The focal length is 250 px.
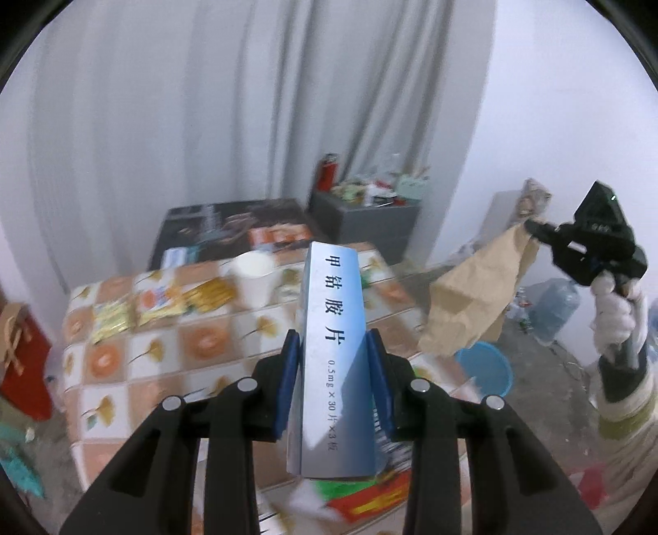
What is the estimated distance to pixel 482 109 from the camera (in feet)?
3.034

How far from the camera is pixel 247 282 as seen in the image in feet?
1.289

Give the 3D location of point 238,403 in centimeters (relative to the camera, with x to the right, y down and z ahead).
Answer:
(-2.7, 3.8, 6.6)

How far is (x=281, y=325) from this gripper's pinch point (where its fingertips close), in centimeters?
30.8

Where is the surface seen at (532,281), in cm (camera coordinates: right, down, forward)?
(137.8, 2.4, 131.8)

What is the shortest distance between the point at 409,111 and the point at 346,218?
83.5 centimetres

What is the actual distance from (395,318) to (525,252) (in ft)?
0.980

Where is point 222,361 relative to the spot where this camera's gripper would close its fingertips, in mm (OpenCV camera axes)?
(-161, 91, 214)

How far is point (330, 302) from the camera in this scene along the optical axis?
12.6cm

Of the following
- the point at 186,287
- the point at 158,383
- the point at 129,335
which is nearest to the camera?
the point at 158,383

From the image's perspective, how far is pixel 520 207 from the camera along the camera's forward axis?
1.173 meters

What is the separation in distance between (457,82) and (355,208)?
38.83 inches

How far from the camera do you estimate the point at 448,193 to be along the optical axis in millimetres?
1251

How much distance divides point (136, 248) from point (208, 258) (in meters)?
0.619

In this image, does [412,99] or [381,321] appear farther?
[412,99]

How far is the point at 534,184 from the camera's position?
104.8 cm

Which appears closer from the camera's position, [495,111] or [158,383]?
[158,383]

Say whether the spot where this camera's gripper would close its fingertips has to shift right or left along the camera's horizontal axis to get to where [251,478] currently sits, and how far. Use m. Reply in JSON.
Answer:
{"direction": "left", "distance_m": 0.018}

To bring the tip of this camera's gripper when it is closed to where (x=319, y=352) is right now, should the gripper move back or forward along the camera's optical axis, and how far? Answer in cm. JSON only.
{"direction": "back", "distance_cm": 2.4}

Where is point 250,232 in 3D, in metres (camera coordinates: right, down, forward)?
(-0.242, -0.139, 0.742)

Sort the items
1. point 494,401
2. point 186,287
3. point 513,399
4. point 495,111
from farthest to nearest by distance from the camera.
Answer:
1. point 495,111
2. point 513,399
3. point 186,287
4. point 494,401

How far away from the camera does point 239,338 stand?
385 mm

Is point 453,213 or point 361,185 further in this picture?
point 453,213

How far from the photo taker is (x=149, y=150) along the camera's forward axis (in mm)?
700

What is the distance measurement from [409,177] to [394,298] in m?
0.945

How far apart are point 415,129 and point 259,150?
998mm

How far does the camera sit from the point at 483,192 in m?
1.372
